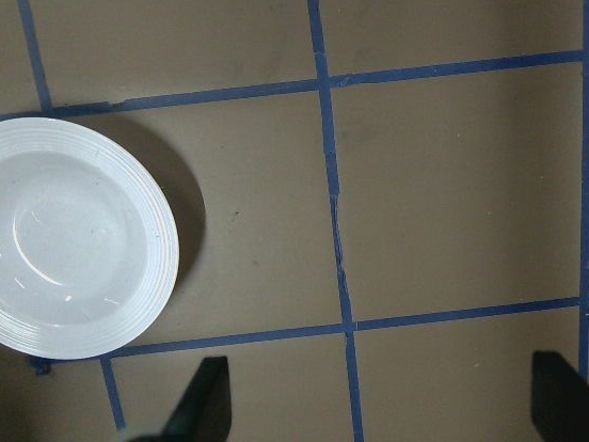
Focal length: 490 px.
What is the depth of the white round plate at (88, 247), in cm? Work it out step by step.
True size ≈ 21.1 cm
Edge pixels: (87, 128), (87, 357)
Size in the image = 357 - 128 = 229 px
Distance = focal length * true size / size in the image = 490 * 21.1 / 229 = 45.1 cm
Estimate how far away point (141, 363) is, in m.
0.492
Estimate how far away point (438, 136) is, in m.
0.452
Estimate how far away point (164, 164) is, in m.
0.449
